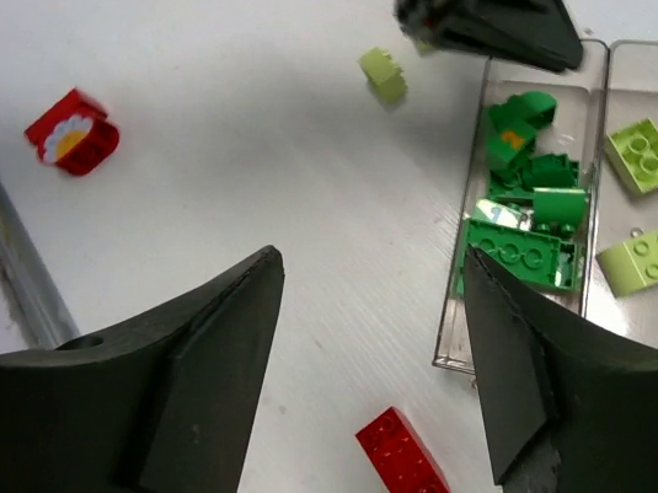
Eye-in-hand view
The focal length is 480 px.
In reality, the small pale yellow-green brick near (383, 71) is 2.5 centimetres wide.
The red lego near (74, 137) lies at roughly 42.4 centimetres from the camera.
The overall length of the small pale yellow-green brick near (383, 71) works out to 4.5 centimetres.
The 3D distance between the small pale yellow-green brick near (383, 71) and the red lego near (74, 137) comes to 28.2 centimetres.
